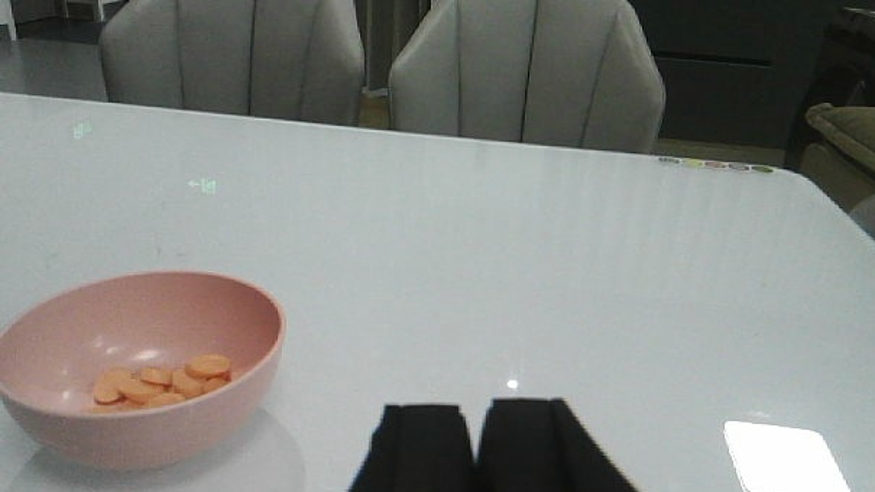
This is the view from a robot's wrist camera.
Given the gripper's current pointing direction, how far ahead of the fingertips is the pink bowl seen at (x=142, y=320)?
~0.272 m
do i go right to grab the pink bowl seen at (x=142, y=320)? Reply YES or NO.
NO
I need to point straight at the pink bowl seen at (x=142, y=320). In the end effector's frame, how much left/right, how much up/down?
left by 0.186 m, then down by 0.104 m
